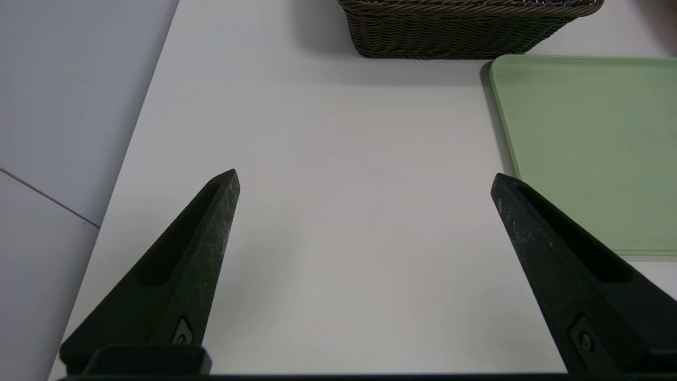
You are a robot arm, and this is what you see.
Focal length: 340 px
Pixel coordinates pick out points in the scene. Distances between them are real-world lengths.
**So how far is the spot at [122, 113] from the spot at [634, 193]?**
56.5 cm

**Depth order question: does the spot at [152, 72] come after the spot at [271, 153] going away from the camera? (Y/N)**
Y

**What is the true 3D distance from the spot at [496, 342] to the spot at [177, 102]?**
41.8 cm

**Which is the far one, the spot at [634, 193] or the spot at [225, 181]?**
the spot at [634, 193]

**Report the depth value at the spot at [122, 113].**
38.0 cm

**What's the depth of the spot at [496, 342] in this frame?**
29.1 cm

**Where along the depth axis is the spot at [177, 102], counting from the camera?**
40.3 cm

